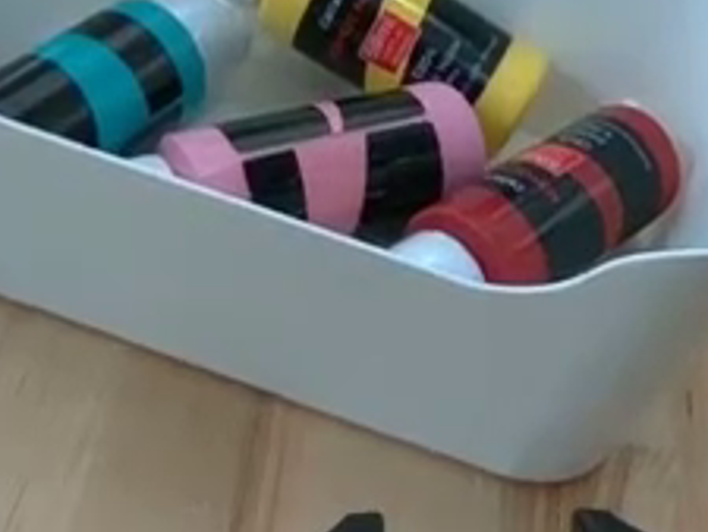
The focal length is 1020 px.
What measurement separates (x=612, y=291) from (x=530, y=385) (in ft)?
0.10

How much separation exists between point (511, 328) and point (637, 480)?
6.8 centimetres

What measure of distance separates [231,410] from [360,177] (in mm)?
61

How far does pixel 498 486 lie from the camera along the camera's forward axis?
220 millimetres

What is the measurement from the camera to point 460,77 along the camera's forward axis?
0.27 metres

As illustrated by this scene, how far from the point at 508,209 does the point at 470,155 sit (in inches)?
1.18

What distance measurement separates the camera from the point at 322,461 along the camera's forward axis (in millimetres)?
218

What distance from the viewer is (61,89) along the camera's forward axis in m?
0.24

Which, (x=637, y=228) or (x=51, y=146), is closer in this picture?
(x=51, y=146)

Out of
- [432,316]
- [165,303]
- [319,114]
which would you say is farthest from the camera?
[319,114]

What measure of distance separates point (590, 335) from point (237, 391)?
0.09 metres

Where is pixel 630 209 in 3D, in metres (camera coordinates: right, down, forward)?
(0.067, -0.013, 0.247)

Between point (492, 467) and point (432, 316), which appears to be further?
point (492, 467)

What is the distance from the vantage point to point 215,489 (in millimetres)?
209

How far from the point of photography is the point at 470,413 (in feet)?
0.67

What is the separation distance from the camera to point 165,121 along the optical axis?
263 mm

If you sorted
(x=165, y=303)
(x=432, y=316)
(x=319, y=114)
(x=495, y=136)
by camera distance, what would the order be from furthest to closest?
1. (x=495, y=136)
2. (x=319, y=114)
3. (x=165, y=303)
4. (x=432, y=316)

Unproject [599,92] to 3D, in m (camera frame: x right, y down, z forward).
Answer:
(0.069, -0.048, 0.291)

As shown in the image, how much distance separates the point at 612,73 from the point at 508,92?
0.118ft

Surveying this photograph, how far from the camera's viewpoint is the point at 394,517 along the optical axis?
0.690 feet

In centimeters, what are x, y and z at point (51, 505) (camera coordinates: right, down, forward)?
(-6.0, 4.8, 20.1)

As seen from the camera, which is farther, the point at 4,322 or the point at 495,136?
the point at 495,136

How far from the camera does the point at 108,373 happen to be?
0.23 m
